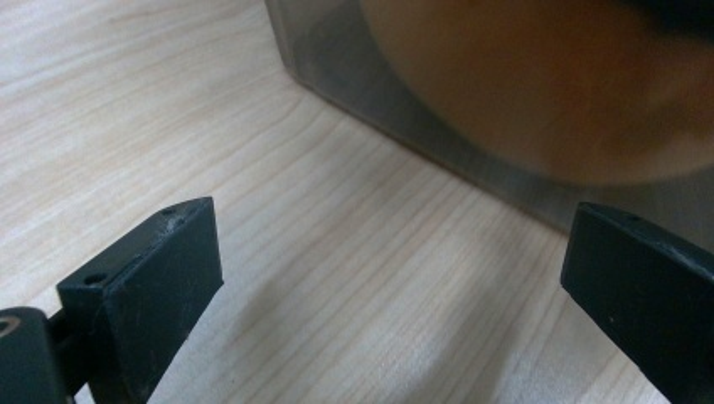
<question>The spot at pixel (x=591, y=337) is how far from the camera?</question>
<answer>~11.2cm.</answer>
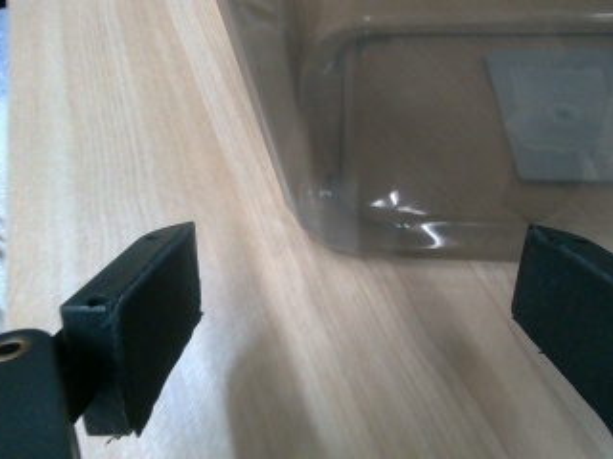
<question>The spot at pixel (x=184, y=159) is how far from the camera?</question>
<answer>~15.8cm.</answer>
